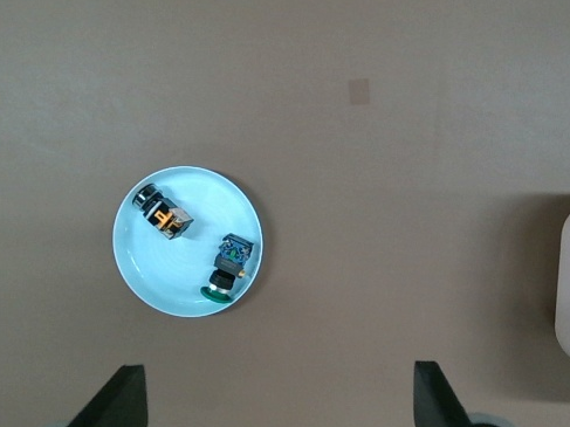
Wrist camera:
Prompt: Where along the depth axis is the spot at pixel <102, 31>, counting from the camera in inches?
Response: I'd say 22 inches.

Prompt: what depth is the spot at pixel <543, 75> at
Use inches.
Response: It's about 20 inches away.

Prompt: distance camera the spot at pixel <454, 421>
Use inches.
Response: It's about 4 inches away.

Prompt: Determine the distance from the spot at pixel <454, 421> to the spot at pixel <204, 395>. Use inches.
Response: That's roughly 21 inches.

Prompt: Where along the depth axis is the spot at pixel <397, 91>, counting from the camera in inches?
Response: Maybe 21 inches.

Prompt: Could you estimate how far the spot at pixel <444, 135> is from the camera in inches?
Response: About 21 inches.

Prompt: Let me check the distance from the spot at pixel <347, 256> to the spot at pixel <543, 75>. Use inches.
Response: They're about 12 inches apart.

Prompt: How far back from the lens is the spot at pixel <204, 395> in inches?
Response: Around 24 inches.

